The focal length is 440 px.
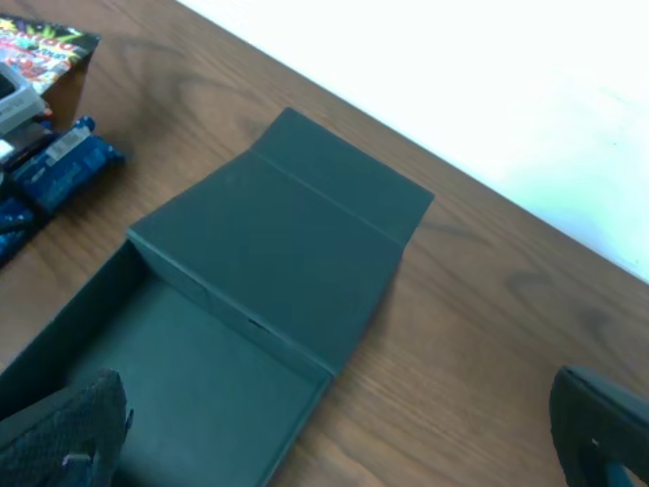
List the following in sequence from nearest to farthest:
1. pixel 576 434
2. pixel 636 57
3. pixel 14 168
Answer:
pixel 576 434, pixel 636 57, pixel 14 168

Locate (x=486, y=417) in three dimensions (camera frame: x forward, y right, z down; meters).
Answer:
(0.409, 0.152, 0.163)

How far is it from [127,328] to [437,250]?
315 millimetres

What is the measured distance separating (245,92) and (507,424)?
17.79 inches

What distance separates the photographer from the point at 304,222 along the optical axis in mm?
436

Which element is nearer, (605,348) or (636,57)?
(636,57)

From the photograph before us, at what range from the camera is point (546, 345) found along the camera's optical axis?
444 millimetres

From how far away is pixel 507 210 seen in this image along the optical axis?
0.502m

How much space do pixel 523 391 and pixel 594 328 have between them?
113mm

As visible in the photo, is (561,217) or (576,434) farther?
(561,217)

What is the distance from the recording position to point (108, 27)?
0.531 m

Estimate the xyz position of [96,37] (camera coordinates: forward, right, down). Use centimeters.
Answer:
(52.3, -27.2, -24.6)

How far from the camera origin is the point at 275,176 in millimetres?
470

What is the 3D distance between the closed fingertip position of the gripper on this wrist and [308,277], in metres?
0.292

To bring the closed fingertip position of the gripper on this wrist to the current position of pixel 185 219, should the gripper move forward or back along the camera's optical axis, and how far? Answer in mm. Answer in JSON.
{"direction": "forward", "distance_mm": 287}

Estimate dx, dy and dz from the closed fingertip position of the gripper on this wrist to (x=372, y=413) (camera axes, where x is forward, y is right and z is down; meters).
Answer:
(0.303, 0.042, 0.120)

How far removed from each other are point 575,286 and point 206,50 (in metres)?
0.510

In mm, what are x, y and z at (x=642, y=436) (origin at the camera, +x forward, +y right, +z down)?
(64, 47, 29)

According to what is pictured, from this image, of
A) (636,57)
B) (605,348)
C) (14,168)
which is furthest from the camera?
(605,348)

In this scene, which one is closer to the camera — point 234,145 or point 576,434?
point 576,434

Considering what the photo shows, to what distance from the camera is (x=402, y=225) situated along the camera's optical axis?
476 millimetres

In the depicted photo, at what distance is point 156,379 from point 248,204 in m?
0.177

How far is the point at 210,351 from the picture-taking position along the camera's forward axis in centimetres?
40.0

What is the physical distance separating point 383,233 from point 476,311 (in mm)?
125

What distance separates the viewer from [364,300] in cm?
39.0

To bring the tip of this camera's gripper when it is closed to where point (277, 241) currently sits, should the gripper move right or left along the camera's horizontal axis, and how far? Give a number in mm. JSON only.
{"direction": "left", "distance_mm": 44}

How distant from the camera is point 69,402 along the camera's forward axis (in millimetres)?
81
